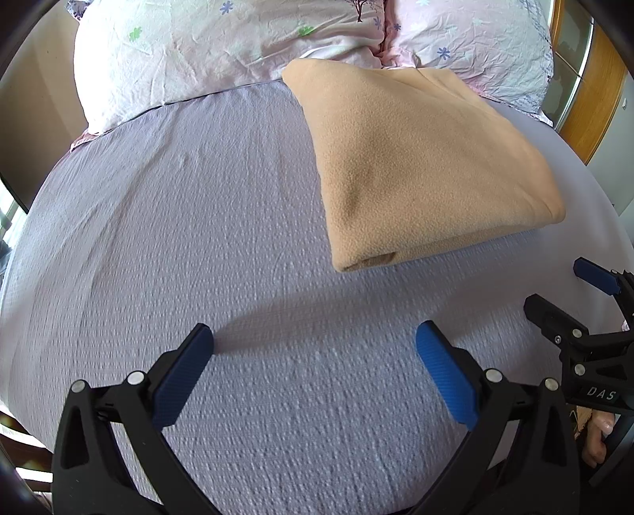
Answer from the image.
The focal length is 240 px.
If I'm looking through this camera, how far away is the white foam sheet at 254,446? I can't answer that: there isn't a white foam sheet in the photo.
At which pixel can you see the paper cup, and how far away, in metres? I can't answer that: there isn't a paper cup in the photo.
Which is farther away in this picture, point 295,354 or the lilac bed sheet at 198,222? The lilac bed sheet at 198,222
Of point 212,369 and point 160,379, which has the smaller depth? Point 160,379
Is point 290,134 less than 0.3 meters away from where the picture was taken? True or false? True
